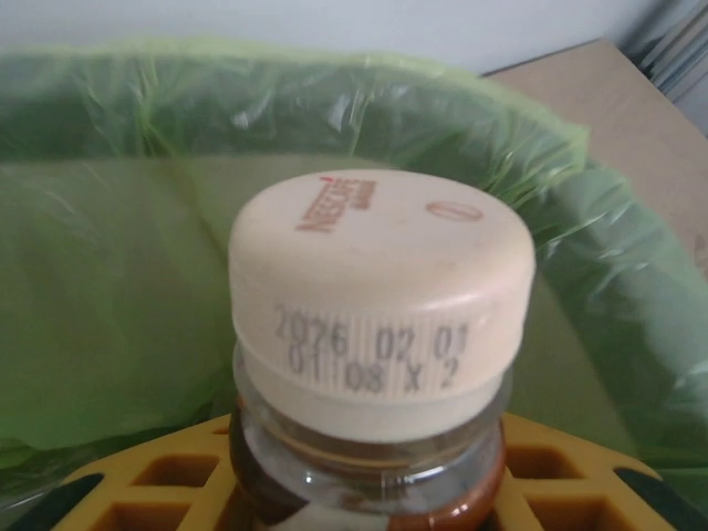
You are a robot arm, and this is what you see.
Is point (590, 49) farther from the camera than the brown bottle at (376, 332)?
yes
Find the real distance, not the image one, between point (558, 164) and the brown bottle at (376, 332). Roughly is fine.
61 millimetres
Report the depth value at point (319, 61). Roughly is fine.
85 millimetres
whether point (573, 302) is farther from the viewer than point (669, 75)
no
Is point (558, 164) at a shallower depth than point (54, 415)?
yes
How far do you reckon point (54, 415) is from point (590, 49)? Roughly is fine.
761 millimetres
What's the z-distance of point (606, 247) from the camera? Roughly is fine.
82 millimetres
